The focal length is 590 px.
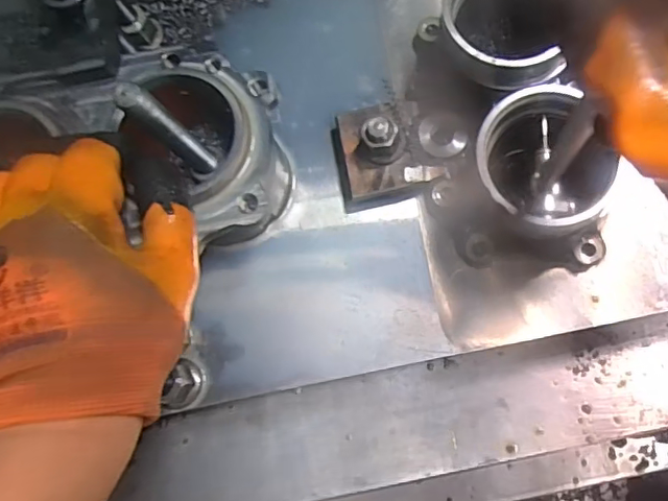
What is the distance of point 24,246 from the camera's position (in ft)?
0.866

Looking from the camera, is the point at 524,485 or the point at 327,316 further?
the point at 524,485

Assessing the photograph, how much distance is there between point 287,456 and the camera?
432 mm

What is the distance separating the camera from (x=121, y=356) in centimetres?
27.5

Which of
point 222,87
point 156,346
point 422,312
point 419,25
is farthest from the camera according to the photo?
point 419,25

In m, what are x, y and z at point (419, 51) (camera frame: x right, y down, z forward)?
(0.064, -0.148, 0.429)

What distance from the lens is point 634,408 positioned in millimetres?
395

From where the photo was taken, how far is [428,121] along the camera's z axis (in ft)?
1.309

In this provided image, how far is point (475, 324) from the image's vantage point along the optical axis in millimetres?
385

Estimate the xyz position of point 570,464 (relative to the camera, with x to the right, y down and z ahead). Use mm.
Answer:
(205, 187, 486)

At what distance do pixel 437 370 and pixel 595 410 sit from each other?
4.62 inches

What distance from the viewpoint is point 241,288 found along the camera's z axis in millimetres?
421

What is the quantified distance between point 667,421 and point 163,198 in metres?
0.361

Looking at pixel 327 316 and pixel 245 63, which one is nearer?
pixel 327 316

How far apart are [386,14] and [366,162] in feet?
0.421

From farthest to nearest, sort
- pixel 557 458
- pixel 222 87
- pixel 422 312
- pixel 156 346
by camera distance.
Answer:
pixel 557 458
pixel 422 312
pixel 222 87
pixel 156 346

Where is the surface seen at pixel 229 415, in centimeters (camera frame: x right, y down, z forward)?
(-7.3, 12.0, 44.9)

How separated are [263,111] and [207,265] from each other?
0.122 m

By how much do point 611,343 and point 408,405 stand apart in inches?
6.13

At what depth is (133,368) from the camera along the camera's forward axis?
0.914ft

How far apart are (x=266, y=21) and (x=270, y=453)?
32.2 cm

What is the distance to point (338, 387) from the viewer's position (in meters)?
0.435

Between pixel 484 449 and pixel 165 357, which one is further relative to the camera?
pixel 484 449
